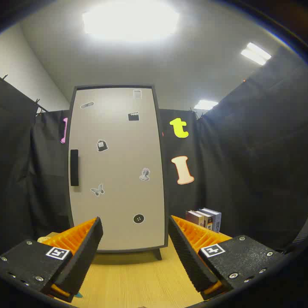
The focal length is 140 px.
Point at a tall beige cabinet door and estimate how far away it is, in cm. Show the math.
Location: (118, 167)
Edges: (68, 171), (162, 166)
Size in the image = √((162 − 68)² + (171 − 166)²) = 94 px
Real size ≈ 34.4 cm
Depth = focal length × real size ÷ size in the image = 140 × 34.4 ÷ 94 = 51.2 cm
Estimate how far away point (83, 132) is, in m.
0.501
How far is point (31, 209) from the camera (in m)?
0.897
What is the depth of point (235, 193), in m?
0.978
